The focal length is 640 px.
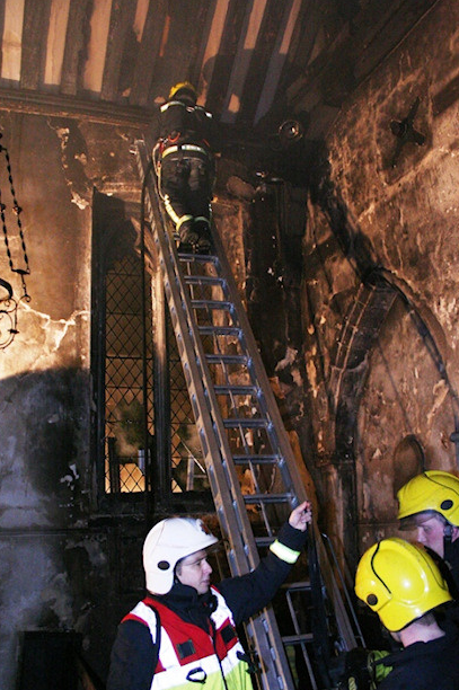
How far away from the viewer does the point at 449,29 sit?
5.42 meters

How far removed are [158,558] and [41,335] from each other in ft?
15.8

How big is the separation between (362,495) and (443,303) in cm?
264

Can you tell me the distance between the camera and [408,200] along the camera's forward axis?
587 centimetres

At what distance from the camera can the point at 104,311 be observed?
7.50 m

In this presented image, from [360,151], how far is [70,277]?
3.46 meters

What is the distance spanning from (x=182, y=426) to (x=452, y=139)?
4.18 m

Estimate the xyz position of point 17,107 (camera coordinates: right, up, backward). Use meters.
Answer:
(-2.50, 2.79, -7.59)

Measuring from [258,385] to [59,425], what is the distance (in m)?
2.67

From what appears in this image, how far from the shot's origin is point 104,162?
25.5 feet

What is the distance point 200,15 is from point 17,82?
7.35 feet

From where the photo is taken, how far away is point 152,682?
2.38 m

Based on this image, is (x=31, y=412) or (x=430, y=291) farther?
(x=31, y=412)

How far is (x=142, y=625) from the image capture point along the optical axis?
95.9 inches

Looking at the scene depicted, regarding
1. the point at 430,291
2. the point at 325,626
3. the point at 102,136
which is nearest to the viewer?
the point at 325,626

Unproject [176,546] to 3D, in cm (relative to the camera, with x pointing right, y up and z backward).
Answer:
(-22, -84, -263)

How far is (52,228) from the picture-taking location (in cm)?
735

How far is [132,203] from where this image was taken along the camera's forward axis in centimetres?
790

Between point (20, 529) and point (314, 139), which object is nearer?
point (20, 529)

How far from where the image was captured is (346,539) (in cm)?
676

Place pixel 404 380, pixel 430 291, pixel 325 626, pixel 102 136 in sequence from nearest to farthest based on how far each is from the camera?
1. pixel 325 626
2. pixel 430 291
3. pixel 404 380
4. pixel 102 136

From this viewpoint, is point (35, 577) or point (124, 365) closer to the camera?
point (35, 577)

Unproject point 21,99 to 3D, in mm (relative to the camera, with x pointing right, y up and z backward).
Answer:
(-2435, 2876, -7566)
